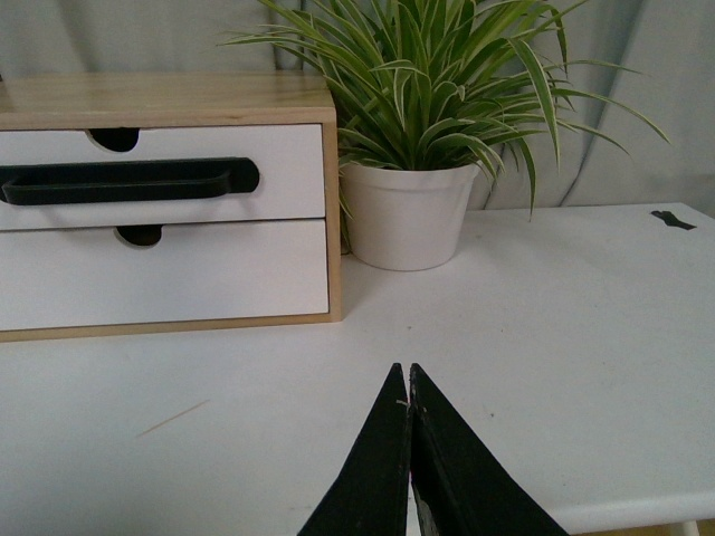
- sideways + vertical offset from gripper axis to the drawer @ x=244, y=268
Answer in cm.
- left by 11.4 cm, down by 13.3 cm
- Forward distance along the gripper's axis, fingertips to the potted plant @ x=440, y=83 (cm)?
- around 37.6 cm
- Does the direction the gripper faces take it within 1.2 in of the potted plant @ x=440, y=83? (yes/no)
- no
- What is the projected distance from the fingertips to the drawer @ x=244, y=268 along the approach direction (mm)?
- around 283 mm
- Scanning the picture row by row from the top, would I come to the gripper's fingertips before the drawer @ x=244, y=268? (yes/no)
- no
